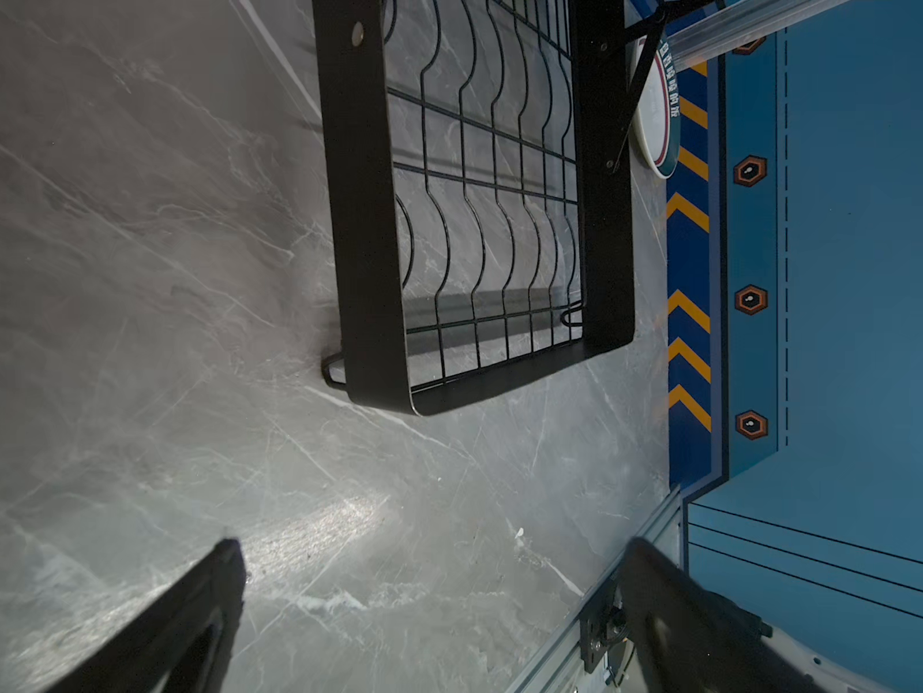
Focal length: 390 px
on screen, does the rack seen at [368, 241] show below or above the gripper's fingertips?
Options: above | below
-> above
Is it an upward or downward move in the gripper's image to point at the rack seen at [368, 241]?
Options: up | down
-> up
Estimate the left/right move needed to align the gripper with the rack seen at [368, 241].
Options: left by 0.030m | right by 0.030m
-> left by 0.030m
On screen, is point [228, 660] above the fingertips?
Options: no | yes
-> no
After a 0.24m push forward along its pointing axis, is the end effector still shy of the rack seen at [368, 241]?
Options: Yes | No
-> No
